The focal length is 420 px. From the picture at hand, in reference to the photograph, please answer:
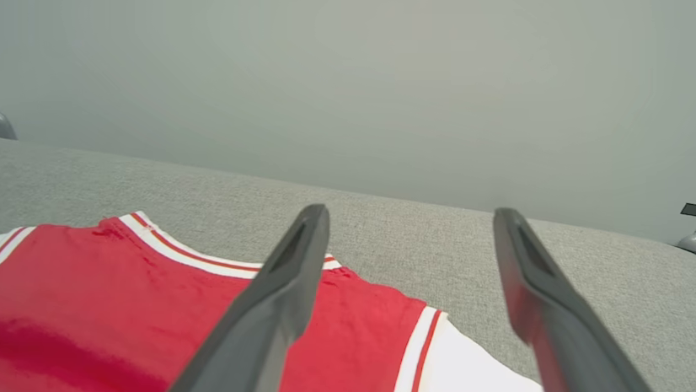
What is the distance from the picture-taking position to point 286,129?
2.081 ft

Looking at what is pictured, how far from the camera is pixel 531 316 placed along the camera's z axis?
78mm

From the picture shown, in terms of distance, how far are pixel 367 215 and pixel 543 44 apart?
1.018 ft

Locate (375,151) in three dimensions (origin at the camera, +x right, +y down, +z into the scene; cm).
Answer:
(4.1, -6.7, 61.8)

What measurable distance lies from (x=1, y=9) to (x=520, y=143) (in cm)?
78.8

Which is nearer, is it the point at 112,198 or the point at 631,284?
the point at 631,284

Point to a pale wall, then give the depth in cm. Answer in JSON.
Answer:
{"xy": [364, 30], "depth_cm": 51.8}

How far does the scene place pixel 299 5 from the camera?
1.706 feet

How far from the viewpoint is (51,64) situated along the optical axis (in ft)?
2.212

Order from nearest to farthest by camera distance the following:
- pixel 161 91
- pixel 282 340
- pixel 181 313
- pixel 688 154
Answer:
pixel 282 340 < pixel 181 313 < pixel 688 154 < pixel 161 91

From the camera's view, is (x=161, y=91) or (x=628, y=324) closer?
(x=628, y=324)

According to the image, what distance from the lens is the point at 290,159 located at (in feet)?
2.178

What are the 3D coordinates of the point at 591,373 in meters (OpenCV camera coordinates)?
(0.038, 0.028, 0.061)

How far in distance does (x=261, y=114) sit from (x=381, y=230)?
347mm

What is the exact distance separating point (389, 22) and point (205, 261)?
36.1 centimetres

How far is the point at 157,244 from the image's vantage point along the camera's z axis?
0.318 meters

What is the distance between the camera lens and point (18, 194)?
1.218ft

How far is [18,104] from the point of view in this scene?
0.745 m
